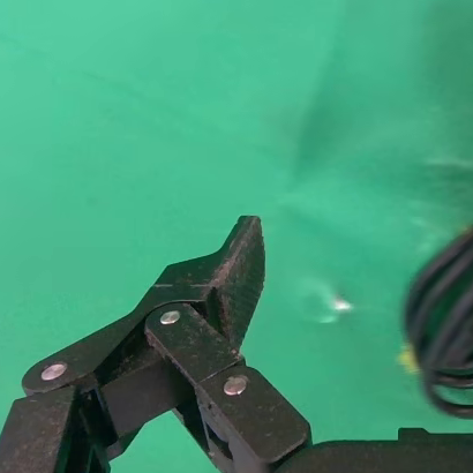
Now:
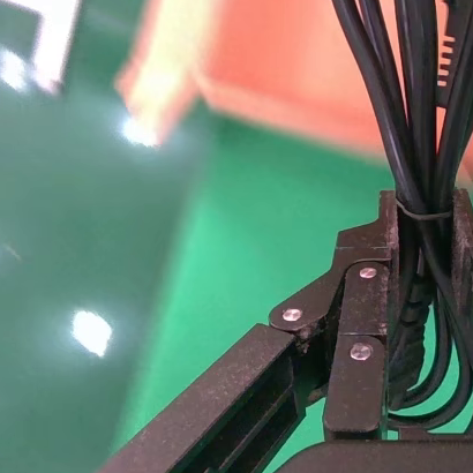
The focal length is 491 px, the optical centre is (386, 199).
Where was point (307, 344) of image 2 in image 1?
on the gripper
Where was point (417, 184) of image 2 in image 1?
moved
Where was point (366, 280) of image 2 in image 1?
on the gripper
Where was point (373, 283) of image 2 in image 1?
on the gripper
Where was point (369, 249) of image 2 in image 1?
on the gripper
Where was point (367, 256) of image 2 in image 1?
on the gripper
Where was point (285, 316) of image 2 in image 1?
on the gripper
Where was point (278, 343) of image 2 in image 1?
on the gripper
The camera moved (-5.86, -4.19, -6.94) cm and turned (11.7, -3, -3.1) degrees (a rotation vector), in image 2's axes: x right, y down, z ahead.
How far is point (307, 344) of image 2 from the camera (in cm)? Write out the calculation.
Same point in image 1: it moves with the camera, so can't triangulate
Depth by eye ≈ 10.0 cm
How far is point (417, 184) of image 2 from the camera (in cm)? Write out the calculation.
Same point in image 1: it moved, so can't triangulate
Depth by eye ≈ 14.2 cm
